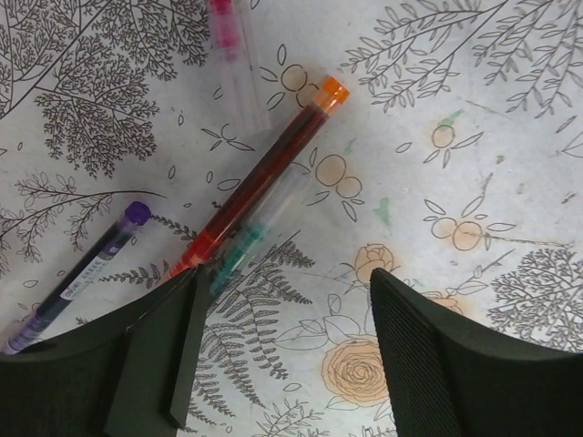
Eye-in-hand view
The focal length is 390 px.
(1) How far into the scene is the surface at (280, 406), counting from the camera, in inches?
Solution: 7.8
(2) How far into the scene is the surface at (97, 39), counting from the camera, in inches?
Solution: 5.7
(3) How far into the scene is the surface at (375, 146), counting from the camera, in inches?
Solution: 5.8
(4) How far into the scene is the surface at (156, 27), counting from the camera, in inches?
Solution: 5.5
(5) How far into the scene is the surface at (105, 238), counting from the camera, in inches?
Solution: 6.4
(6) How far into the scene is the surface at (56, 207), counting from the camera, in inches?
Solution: 6.7
